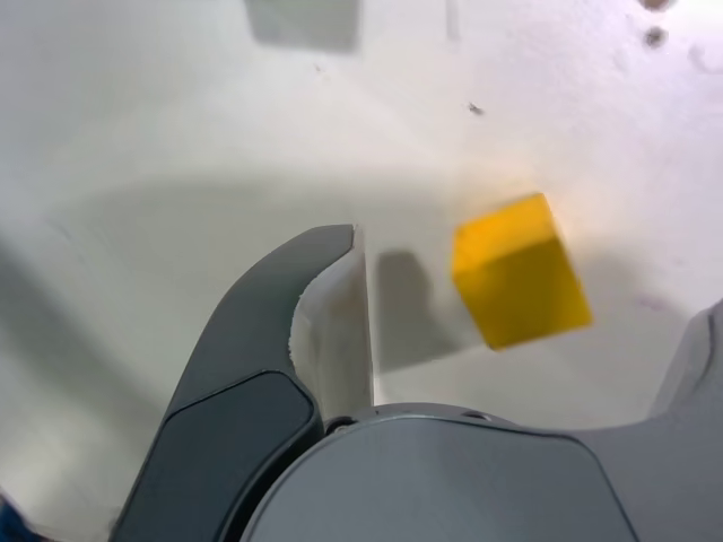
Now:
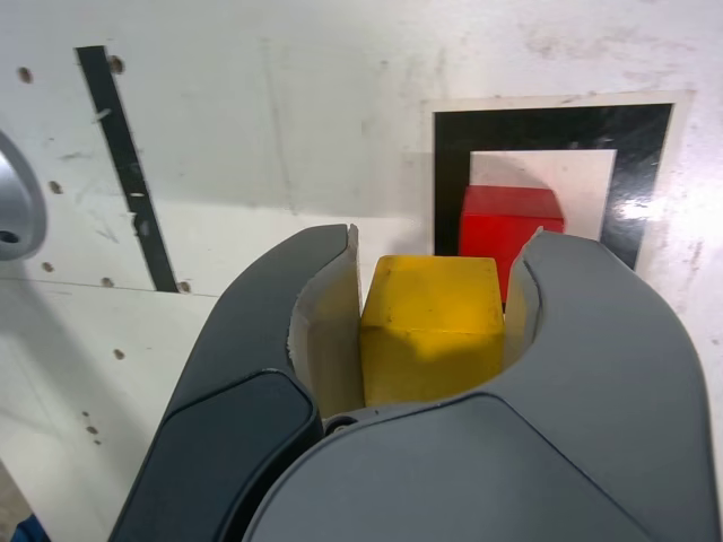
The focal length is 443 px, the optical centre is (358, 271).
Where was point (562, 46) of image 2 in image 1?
out of view
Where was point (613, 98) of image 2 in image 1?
out of view
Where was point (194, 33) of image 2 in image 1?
out of view
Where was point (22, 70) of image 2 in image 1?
out of view
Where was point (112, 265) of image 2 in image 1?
out of view
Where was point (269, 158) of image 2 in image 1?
out of view
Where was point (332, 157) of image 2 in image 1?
out of view
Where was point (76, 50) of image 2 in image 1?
out of view
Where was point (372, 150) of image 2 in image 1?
out of view
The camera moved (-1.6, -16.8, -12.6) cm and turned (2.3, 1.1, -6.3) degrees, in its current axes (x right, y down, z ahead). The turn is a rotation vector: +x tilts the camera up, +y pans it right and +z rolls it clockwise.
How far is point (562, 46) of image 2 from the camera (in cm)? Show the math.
Match in image 1: out of view, so can't triangulate
Depth by eye ≈ 18.0 cm
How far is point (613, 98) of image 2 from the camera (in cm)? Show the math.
Match in image 1: out of view, so can't triangulate
Depth by eye ≈ 18.3 cm
